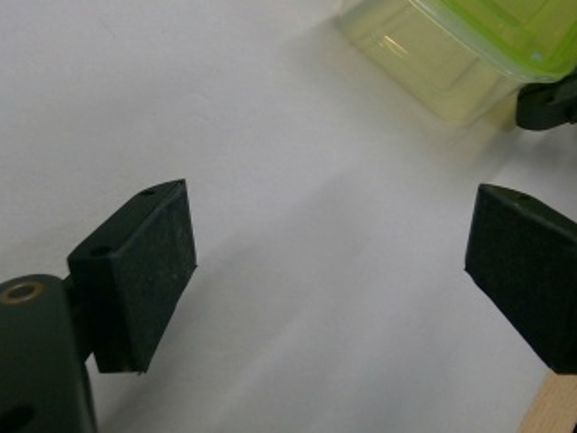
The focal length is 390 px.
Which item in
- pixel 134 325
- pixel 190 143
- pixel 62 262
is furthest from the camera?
pixel 190 143

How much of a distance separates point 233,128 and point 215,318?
0.07 metres

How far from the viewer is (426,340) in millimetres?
138

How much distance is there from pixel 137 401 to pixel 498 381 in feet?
0.40

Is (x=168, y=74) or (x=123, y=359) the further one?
(x=168, y=74)

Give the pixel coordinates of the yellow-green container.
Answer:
[471, 55]

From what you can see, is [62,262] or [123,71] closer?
[62,262]

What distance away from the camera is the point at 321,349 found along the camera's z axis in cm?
12.7

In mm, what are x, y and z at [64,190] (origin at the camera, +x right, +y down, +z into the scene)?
(-71, -8, 127)

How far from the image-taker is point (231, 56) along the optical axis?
171 millimetres

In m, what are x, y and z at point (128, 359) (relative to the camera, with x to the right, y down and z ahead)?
(-0.030, 0.027, 0.074)

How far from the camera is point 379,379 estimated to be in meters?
0.13

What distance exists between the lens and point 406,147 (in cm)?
17.7

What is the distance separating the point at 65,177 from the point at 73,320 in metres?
0.08

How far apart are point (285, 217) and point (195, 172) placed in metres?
0.04

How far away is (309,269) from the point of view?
0.452 ft

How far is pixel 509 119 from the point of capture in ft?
0.69

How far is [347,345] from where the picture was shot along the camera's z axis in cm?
12.9
